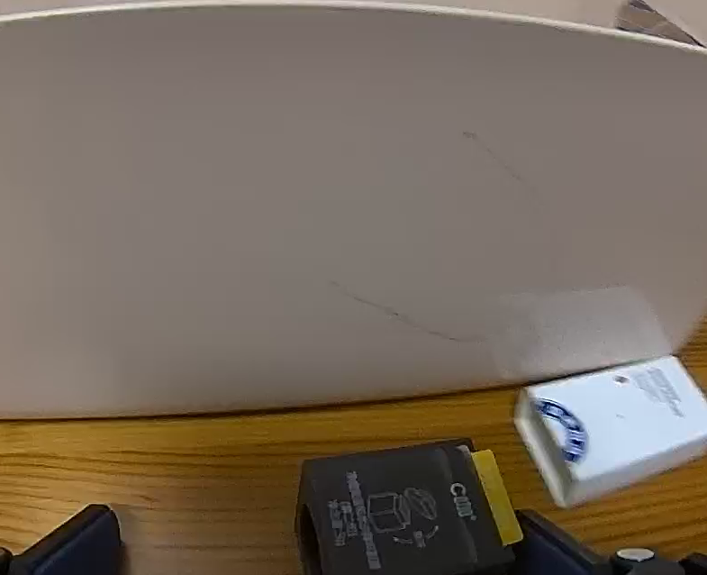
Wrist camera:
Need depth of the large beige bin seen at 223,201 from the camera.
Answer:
11.0 cm.
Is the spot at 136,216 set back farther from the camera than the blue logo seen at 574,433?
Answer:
No.
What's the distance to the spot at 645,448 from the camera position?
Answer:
16.4 cm.
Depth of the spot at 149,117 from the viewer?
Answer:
9.5 cm.
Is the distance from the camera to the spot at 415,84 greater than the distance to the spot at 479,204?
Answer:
No.
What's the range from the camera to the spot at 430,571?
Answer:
11.3 cm.
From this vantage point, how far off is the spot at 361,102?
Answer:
10.0 cm.
